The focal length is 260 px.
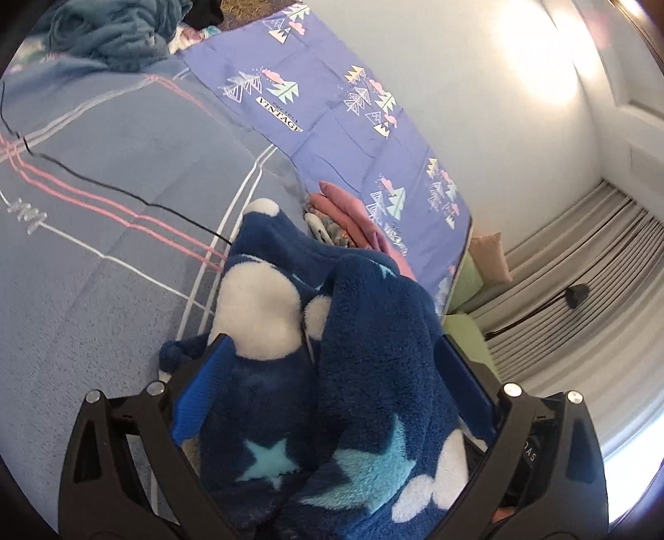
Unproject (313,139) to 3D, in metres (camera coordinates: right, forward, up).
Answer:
(-0.057, 0.714, 0.376)

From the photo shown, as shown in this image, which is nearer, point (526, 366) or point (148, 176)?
point (148, 176)

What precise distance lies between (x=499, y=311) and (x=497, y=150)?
3.276 ft

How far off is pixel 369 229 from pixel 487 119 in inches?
52.61

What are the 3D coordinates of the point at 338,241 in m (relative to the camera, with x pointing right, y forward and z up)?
(0.008, 0.350, 0.029)

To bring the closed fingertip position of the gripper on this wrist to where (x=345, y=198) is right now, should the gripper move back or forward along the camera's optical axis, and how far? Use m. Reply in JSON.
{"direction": "forward", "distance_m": 0.290}

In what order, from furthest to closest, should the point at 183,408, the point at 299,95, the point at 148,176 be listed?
the point at 299,95, the point at 148,176, the point at 183,408

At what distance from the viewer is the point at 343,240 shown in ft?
1.14

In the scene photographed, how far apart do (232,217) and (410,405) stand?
22.6 centimetres

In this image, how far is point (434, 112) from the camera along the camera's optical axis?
3.551 ft

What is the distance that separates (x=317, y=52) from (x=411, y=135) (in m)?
0.58

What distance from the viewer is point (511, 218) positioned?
140.5 cm

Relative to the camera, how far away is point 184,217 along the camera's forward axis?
196 millimetres

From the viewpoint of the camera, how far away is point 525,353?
3.509 ft

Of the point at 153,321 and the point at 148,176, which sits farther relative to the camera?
the point at 148,176

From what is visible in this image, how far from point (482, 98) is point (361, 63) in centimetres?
69.3

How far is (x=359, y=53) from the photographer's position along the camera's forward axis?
2.988ft

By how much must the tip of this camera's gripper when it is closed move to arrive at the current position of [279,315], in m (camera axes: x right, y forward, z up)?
(-0.029, 0.004, 0.007)

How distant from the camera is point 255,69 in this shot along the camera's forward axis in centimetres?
63.0

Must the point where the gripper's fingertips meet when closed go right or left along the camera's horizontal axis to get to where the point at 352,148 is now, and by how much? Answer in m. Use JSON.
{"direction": "right", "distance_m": 0.072}

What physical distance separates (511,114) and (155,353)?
1722 millimetres

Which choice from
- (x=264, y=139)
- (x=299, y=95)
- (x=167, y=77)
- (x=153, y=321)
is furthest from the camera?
(x=299, y=95)

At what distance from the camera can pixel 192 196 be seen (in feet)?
0.72

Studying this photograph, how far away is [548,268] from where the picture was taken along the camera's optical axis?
4.017 ft

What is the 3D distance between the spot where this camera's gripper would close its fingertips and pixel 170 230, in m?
0.15

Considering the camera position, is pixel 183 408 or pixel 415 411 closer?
pixel 183 408

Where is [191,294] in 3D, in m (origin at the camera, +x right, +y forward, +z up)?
(-0.098, 0.157, -0.022)
